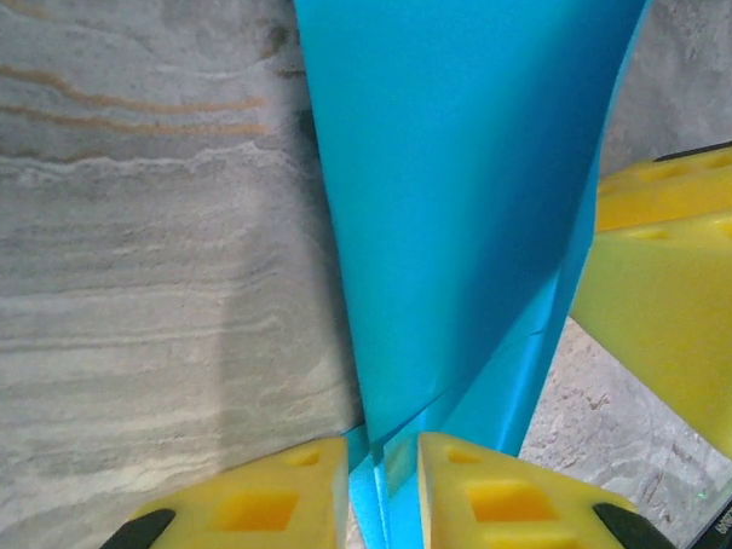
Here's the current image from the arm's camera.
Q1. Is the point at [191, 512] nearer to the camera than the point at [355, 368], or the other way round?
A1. the point at [191, 512]

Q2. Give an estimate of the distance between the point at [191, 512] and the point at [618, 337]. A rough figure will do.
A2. 76 mm

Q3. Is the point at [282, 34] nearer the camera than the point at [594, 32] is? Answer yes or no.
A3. yes

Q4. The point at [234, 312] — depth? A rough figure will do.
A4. 73 mm

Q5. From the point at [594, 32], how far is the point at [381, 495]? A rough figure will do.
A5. 109 mm

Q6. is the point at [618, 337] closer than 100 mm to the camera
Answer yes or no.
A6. yes

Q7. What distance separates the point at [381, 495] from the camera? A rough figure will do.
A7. 102 mm

